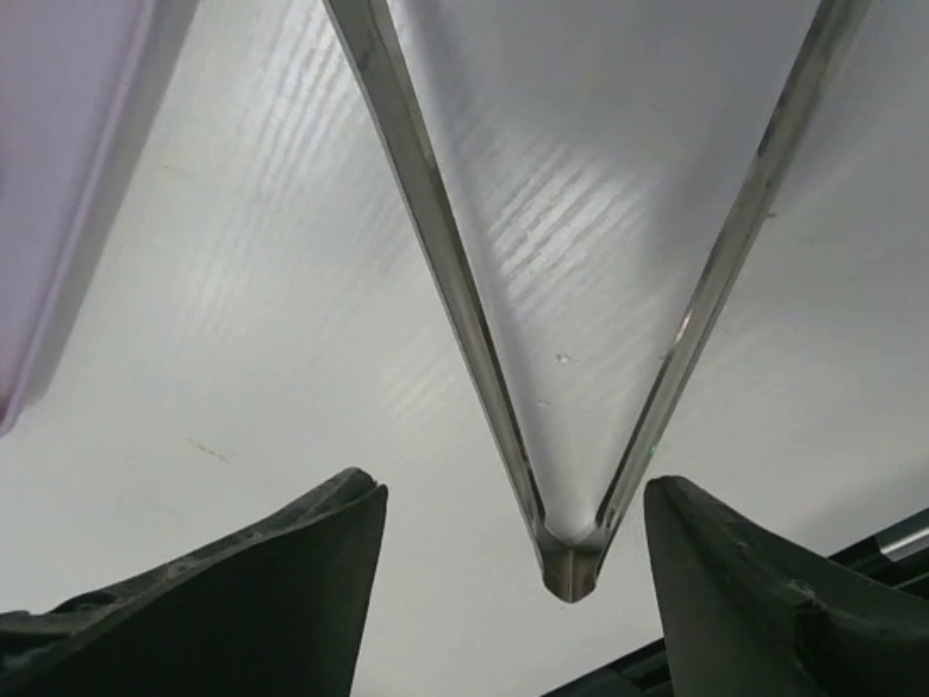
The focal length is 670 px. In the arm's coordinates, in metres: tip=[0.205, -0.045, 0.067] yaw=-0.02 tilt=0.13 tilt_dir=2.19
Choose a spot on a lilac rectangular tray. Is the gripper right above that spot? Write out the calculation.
Lilac rectangular tray: at (61, 60)
Going straight down, the gripper lands at: (530, 334)
Gap right in the picture ≈ -0.103 m
Gap up in the picture ≈ 0.071 m
Picture right, in the arm's axes = (cos(yaw), sin(yaw)) = (cos(-0.02), sin(-0.02)) = (1.000, -0.020)
Picture up, in the arm's axes = (-sin(yaw), cos(yaw)) = (0.020, 1.000)
Move = gap right × picture right + gap up × picture up = -0.103 × (1.000, -0.020) + 0.071 × (0.020, 1.000) = (-0.102, 0.073) m
Goal = tip + move = (0.205, -0.045) + (-0.102, 0.073) = (0.103, 0.028) m
Length of the move = √((-0.102)² + 0.073²) = 0.125 m
Lined up (within 0.02 m)? 0.125 ≥ 0.02, so no
